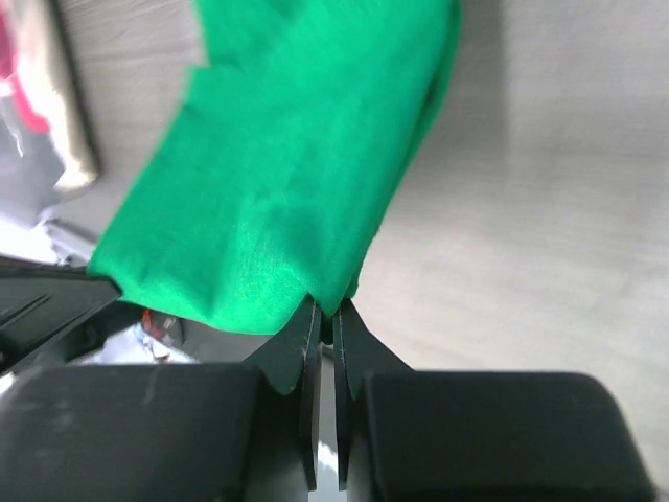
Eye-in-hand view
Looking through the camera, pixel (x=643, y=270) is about 18.4 cm away.
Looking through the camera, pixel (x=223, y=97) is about 27.7 cm away.
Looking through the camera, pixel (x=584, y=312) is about 20.6 cm away.
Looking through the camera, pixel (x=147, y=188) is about 26.0 cm away.
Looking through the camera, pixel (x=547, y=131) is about 18.8 cm away.
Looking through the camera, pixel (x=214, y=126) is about 27.0 cm away.
